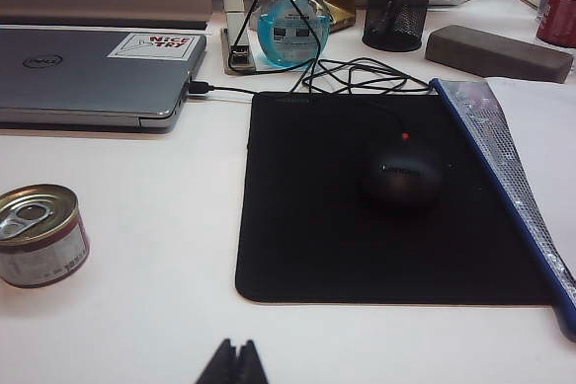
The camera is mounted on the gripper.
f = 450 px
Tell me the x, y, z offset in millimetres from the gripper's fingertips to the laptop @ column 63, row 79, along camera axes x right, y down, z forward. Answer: -212, -144, 363
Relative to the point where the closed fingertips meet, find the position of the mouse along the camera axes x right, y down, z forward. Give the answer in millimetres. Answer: 96, -46, 229
